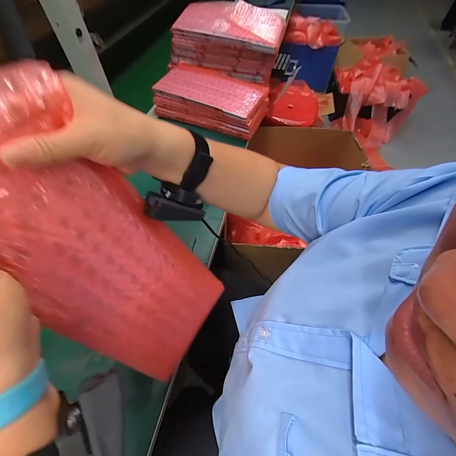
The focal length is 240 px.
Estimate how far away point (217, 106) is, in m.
0.698
